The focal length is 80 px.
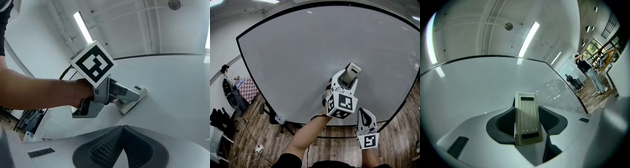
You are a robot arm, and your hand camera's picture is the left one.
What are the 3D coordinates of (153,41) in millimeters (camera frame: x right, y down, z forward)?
(1216, -1173, 1658)

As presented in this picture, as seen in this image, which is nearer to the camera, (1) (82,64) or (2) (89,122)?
(1) (82,64)

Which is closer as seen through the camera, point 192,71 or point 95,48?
point 95,48

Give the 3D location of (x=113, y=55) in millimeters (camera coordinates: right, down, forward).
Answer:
(275, -1040, 2790)

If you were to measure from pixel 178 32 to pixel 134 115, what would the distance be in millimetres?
2501

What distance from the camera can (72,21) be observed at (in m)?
2.207

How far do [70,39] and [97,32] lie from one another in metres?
0.880

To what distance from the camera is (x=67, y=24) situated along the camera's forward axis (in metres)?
2.311

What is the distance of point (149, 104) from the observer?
0.213 metres

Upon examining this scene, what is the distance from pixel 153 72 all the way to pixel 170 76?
7.4 centimetres

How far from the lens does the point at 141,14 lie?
1.360m

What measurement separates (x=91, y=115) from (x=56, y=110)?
453 millimetres

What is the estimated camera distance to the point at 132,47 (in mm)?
2229

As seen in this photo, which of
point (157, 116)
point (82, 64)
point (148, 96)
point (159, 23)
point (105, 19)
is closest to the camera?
point (82, 64)

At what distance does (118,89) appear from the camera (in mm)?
174

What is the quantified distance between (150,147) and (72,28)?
3245 millimetres

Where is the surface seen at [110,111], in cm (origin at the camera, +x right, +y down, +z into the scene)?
(1.6, 9.8, 27.5)

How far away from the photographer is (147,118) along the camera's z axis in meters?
0.185

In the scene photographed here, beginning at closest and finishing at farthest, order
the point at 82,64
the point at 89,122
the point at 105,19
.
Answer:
the point at 82,64 < the point at 89,122 < the point at 105,19

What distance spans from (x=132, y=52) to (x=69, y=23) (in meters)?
2.334

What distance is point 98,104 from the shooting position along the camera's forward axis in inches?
6.99

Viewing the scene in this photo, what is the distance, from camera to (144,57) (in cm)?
40.9

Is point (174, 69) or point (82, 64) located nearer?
point (82, 64)
